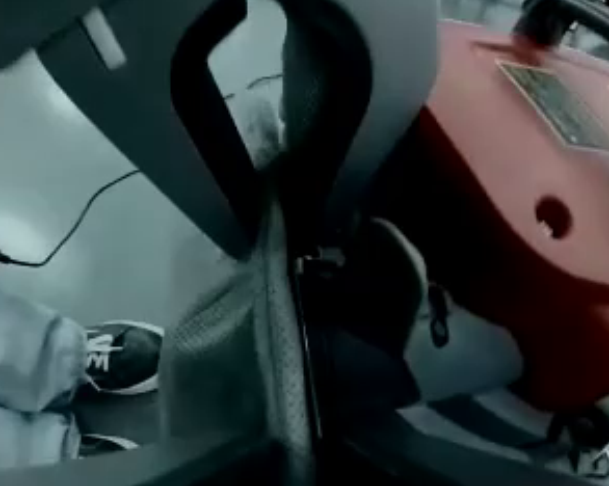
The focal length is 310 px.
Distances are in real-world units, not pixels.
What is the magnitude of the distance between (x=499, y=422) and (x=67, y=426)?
0.578 metres

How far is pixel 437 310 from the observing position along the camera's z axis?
11.0 cm

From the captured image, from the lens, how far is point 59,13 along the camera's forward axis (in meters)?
0.048

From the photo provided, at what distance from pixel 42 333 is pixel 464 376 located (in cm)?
57.3

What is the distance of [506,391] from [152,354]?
0.517 meters

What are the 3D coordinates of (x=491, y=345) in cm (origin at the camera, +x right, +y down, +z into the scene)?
(7.4, 4.0, 11.0)

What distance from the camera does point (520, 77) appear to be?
122mm

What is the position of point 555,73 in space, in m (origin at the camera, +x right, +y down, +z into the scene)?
(0.131, -0.091, 0.129)

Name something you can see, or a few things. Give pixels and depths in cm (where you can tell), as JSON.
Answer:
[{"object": "thin grey dust bag", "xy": [244, 333]}, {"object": "red vacuum cleaner", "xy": [576, 208], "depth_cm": 8.4}]

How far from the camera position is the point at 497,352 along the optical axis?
0.363 ft

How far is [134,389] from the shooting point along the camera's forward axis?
45.5cm

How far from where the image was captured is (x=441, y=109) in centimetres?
10.6

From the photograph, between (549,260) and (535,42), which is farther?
(535,42)

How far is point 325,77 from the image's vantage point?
0.096 meters

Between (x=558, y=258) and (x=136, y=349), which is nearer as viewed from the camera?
(x=558, y=258)

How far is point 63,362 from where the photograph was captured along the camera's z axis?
1.353ft

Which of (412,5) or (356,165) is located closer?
(412,5)

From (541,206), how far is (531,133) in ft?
0.114
